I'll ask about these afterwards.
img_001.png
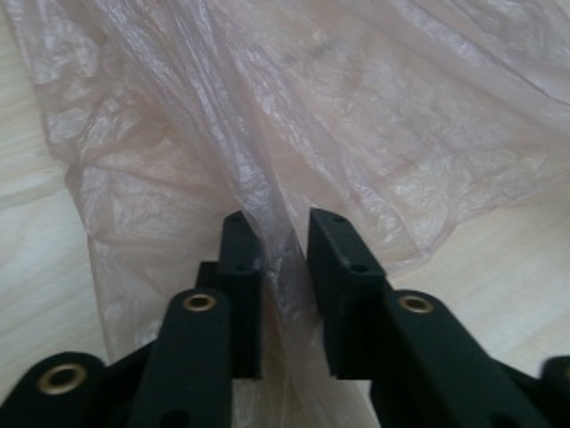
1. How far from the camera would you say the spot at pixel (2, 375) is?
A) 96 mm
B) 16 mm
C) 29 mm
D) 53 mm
A
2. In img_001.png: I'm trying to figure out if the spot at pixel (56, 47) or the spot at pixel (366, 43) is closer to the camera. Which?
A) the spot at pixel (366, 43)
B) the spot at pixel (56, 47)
B
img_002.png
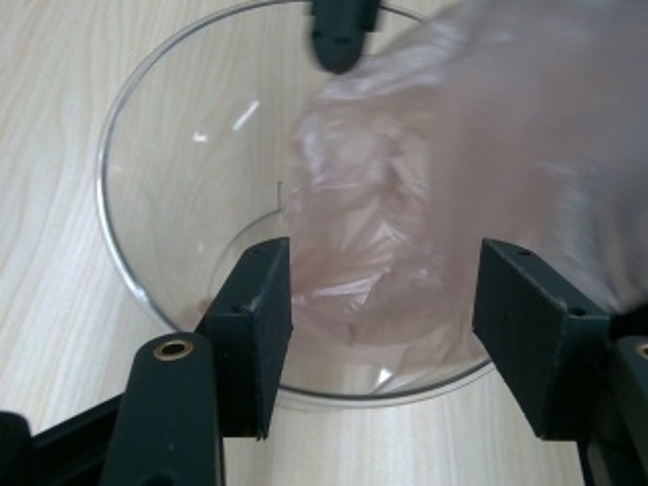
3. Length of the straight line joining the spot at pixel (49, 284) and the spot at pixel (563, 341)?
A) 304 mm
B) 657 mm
A
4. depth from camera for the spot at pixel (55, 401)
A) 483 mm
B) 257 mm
B
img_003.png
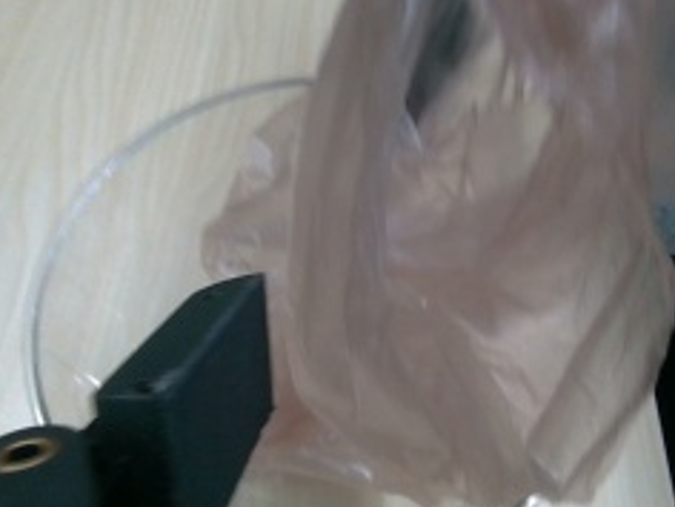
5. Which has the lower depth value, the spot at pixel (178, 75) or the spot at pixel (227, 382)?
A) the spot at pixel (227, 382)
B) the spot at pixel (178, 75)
A
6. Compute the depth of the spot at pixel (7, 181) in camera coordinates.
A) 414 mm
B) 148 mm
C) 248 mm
A
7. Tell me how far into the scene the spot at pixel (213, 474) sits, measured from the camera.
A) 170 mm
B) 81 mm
B
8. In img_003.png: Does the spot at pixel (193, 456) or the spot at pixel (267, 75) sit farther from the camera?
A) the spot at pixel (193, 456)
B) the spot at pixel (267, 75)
B
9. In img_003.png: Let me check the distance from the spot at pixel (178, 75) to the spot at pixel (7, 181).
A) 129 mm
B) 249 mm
A
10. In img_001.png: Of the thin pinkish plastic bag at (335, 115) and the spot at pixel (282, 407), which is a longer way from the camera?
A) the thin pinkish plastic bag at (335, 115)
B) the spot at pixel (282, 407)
A
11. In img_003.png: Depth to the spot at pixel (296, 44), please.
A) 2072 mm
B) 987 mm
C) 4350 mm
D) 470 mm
D
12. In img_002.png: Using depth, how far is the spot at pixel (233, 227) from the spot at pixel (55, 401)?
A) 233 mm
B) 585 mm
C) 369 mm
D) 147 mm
D
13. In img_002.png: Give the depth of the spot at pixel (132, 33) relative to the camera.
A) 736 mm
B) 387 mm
B
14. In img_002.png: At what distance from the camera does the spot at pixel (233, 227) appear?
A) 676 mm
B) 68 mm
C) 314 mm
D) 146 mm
C
